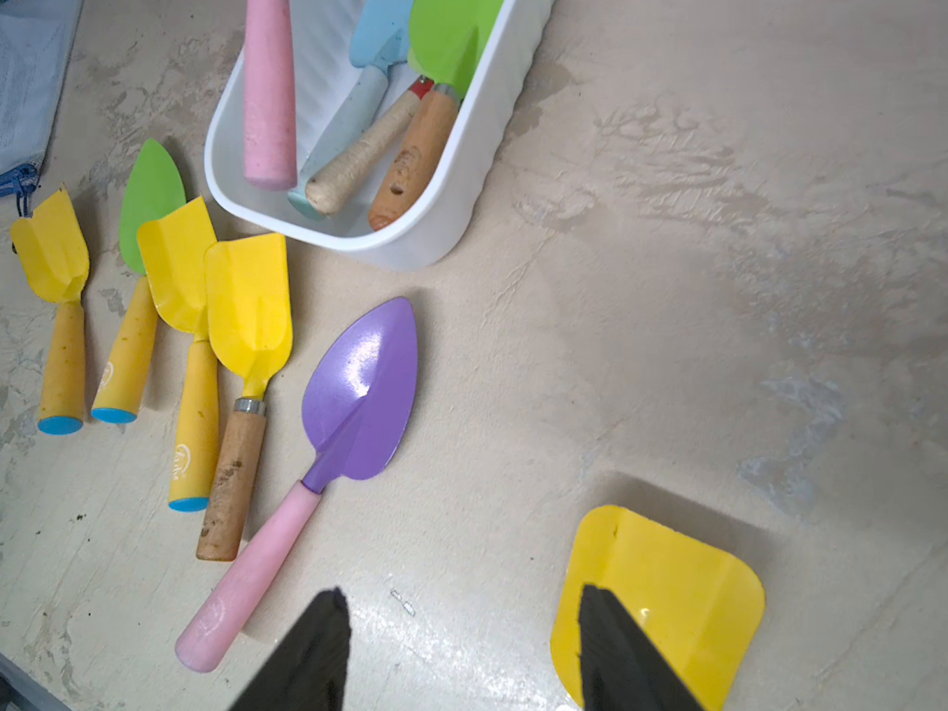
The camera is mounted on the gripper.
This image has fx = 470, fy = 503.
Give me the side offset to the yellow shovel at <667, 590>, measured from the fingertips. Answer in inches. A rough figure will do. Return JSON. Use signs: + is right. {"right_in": 3}
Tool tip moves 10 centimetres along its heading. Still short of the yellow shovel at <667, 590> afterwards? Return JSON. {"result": false}
